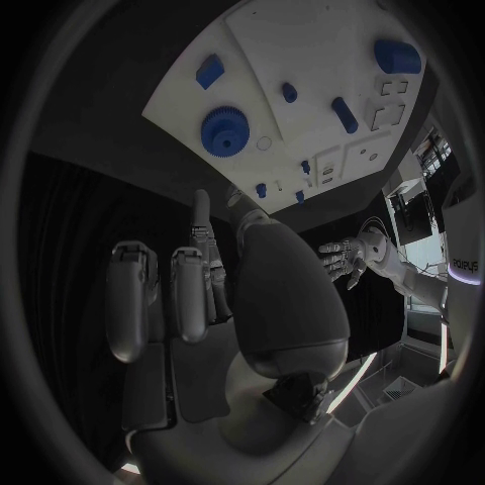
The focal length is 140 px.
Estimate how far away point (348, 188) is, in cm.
33.0
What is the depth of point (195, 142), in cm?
15.5
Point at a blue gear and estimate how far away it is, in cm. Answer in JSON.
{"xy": [224, 131], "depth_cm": 13.0}
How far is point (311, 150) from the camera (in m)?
0.193
